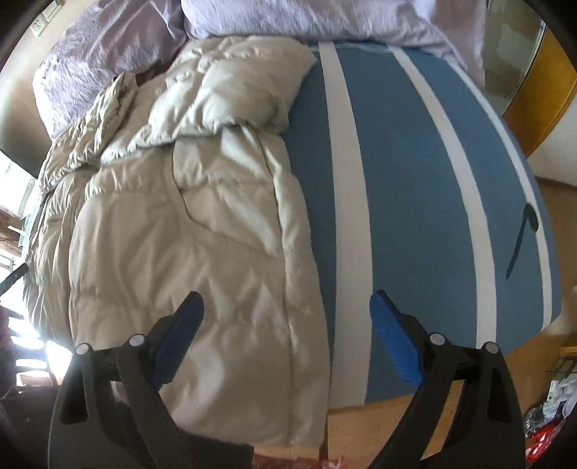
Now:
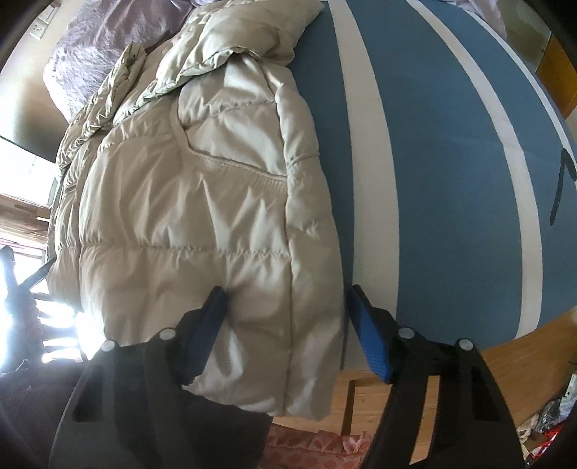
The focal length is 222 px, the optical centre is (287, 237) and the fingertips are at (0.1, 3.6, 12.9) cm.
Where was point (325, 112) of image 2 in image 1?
[315, 188]
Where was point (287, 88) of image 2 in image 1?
[285, 172]
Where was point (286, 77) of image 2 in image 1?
[283, 155]
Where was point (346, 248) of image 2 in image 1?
[330, 324]
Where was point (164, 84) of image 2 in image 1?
[159, 137]
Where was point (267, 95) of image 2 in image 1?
[265, 175]
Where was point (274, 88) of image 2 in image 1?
[272, 169]
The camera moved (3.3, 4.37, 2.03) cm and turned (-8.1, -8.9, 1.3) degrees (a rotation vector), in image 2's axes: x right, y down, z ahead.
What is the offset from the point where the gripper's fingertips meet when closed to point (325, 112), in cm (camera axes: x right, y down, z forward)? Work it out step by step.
Match in image 1: (315, 188)
Lens distortion: too large to triangulate
Depth ≈ 15.9 cm
Right of the camera ≈ 3.2 cm
Down from the camera ≈ -10.2 cm
From the fingertips = (right, down, depth) - fingertips = (3.2, -10.2, 15.9) - (0.1, 3.6, 12.9) = (3.1, -13.8, 3.0) cm
Between the fingers? no
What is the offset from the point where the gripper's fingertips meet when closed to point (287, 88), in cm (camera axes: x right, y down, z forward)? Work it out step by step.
Match in image 1: (285, 172)
Lens distortion: too large to triangulate
Depth ≈ 14.3 cm
Right of the camera ≈ 0.0 cm
Down from the camera ≈ -11.5 cm
From the fingertips = (right, down, depth) - fingertips = (0.0, -11.5, 14.3) - (0.1, 3.6, 12.9) = (-0.1, -15.1, 1.4) cm
Between the fingers? no
